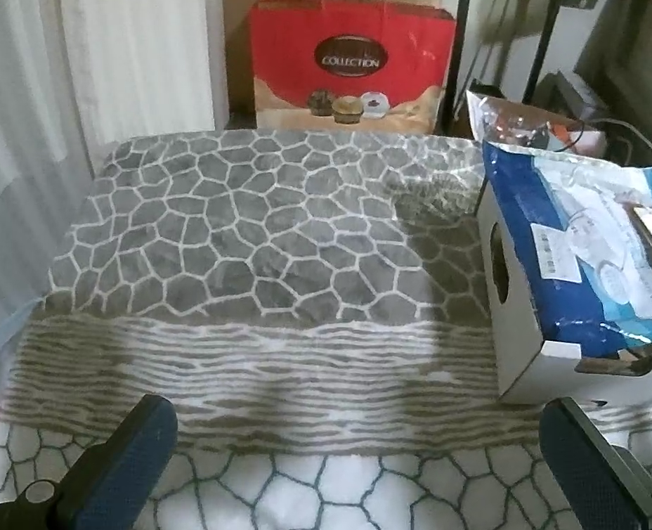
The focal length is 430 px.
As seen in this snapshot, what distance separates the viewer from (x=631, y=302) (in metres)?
0.229

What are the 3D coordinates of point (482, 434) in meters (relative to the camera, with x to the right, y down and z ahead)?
(0.092, 0.100, 0.232)

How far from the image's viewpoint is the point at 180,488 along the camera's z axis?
0.208 metres

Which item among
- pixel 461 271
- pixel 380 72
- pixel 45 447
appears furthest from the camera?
pixel 380 72

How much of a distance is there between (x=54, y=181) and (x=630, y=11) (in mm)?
1307

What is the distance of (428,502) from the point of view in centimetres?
20.4

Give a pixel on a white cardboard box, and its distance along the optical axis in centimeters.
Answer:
(522, 308), 23.3 centimeters

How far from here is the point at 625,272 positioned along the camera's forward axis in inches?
9.56

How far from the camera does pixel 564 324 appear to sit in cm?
21.5

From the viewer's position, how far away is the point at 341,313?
0.293m

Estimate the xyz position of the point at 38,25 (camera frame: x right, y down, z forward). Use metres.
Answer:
(-0.287, -0.235, 0.308)

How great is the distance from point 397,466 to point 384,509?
0.027 metres

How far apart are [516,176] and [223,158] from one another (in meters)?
0.272

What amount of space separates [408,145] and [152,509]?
39.3cm

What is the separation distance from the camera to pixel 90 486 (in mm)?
66

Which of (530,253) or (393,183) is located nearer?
(530,253)

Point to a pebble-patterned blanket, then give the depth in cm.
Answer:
(255, 244), 33.4 cm

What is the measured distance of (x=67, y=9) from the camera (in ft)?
1.020

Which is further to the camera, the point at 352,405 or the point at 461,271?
the point at 461,271
